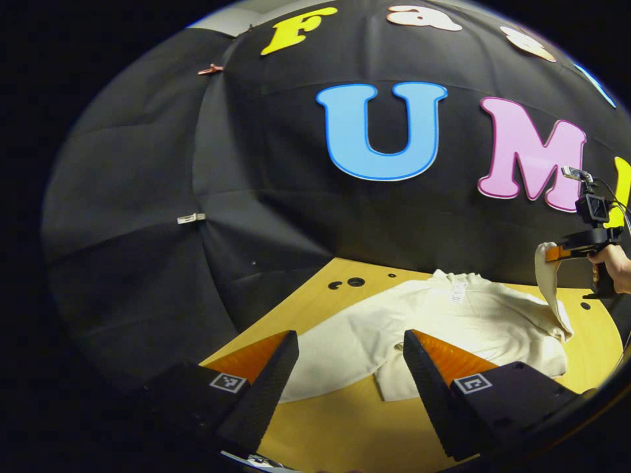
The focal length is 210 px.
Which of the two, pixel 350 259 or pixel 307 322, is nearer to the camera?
pixel 307 322

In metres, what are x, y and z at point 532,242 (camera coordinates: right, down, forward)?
(0.593, 0.014, 0.350)

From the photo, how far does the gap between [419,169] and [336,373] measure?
53.3cm

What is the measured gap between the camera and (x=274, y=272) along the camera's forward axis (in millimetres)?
792

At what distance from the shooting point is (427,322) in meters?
0.395

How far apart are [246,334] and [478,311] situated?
0.575 meters

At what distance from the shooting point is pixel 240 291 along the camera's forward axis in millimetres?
743

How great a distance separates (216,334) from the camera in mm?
676

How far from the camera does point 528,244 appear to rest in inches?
14.15

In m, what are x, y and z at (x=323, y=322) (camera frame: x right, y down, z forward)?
(0.011, 0.220, 0.442)

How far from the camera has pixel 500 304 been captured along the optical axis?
1.258 ft

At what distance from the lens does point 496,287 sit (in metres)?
0.445

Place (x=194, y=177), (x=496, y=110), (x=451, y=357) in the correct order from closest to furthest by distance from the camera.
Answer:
(x=451, y=357) → (x=496, y=110) → (x=194, y=177)

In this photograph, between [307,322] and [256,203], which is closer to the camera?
[307,322]

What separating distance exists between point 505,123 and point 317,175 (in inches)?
21.44

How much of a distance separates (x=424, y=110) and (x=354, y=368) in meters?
0.641

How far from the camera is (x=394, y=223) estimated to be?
0.570 metres

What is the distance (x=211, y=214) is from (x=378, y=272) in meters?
0.630

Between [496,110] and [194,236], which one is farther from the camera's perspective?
[194,236]

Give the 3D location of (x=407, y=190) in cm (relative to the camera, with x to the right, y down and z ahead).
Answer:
(23.4, -13.9, 49.3)

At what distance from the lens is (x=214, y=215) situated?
69.9cm

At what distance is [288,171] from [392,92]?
405 millimetres

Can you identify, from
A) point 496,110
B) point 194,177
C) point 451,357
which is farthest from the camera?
point 194,177
